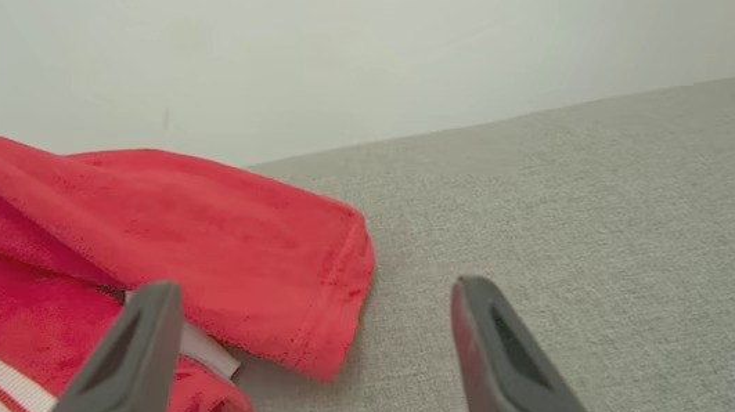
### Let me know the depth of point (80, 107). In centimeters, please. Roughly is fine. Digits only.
59

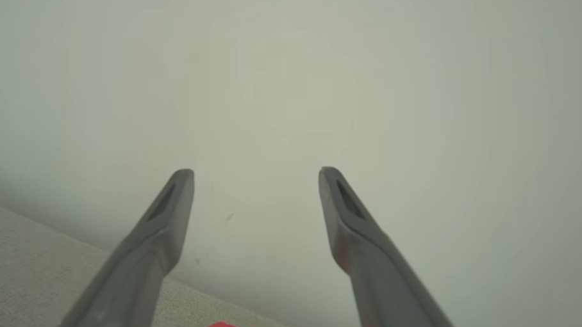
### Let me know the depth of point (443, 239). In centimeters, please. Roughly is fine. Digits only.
37

